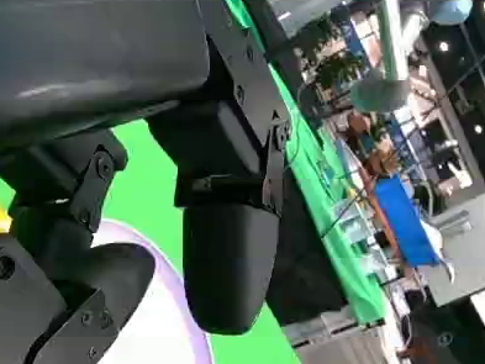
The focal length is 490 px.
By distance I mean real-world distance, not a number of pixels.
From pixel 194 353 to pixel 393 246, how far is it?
33.84 inches

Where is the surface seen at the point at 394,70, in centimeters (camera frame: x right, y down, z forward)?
(49.5, -36.3, 165.1)

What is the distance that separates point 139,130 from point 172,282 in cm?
22.2

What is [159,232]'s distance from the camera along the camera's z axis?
0.512 m

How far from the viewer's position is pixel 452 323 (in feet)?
4.745

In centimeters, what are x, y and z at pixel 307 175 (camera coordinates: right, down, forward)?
(14.7, -1.2, 112.3)

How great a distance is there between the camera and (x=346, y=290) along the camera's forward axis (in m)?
1.150

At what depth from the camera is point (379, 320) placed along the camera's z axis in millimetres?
1170

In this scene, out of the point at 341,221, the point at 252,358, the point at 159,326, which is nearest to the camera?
the point at 159,326

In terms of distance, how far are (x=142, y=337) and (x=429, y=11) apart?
176.7 cm

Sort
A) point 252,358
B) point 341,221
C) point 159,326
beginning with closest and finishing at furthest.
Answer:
point 159,326 < point 252,358 < point 341,221

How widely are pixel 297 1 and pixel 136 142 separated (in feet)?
2.561

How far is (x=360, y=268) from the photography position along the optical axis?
1163 millimetres

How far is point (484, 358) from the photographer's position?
1.433 metres

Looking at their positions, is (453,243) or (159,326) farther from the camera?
(453,243)

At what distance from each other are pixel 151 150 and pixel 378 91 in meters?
1.291

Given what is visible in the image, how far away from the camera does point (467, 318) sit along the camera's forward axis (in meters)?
1.443

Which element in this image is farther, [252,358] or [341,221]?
[341,221]

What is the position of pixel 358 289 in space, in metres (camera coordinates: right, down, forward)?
(0.271, 0.254, 1.141)

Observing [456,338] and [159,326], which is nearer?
[159,326]

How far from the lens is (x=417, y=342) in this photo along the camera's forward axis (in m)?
1.444

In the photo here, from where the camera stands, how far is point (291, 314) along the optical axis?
1224 mm

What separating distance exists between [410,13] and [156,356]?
1793mm
